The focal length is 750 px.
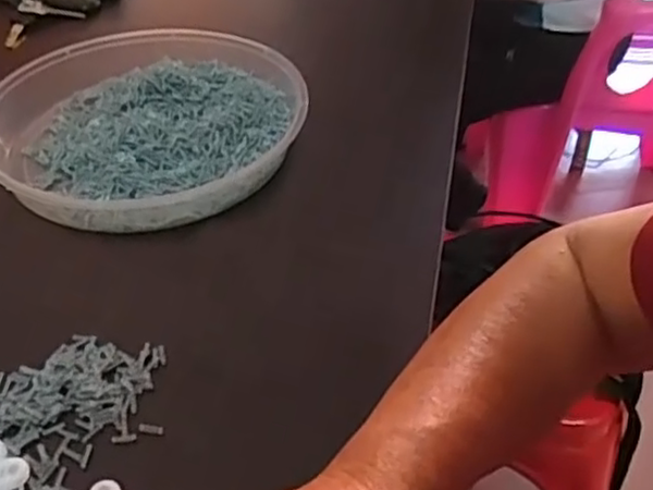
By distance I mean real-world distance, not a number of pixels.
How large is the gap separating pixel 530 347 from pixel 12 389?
0.26 meters

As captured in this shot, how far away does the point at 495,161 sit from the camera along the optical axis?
1294 millimetres

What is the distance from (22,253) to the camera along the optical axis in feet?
1.57

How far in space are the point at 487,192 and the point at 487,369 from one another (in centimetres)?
107.1

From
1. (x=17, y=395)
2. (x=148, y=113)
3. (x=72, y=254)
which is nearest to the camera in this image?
(x=17, y=395)

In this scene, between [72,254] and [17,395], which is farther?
[72,254]

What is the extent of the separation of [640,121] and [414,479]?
1.13 meters

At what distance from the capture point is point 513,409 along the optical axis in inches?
12.23

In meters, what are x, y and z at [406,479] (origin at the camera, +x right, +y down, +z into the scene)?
(0.027, 0.080, 0.258)

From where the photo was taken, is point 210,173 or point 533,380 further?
point 210,173

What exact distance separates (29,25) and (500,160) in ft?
2.71

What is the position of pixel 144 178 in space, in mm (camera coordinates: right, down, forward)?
(-128, -47, 514)

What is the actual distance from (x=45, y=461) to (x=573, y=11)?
103.9 cm

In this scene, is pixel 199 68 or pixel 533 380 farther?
pixel 199 68

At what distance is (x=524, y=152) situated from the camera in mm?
1278

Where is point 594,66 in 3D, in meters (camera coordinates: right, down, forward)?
(0.402, -0.268, 1.151)

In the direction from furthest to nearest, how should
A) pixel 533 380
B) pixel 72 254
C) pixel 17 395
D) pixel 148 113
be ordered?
pixel 148 113
pixel 72 254
pixel 17 395
pixel 533 380

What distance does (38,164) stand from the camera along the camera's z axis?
529 millimetres

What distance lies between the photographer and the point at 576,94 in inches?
46.76

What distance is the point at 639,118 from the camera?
1237 mm

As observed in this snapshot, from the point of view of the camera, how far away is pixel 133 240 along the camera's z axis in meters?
0.48

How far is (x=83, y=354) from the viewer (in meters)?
0.39

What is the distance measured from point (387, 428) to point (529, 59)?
993mm
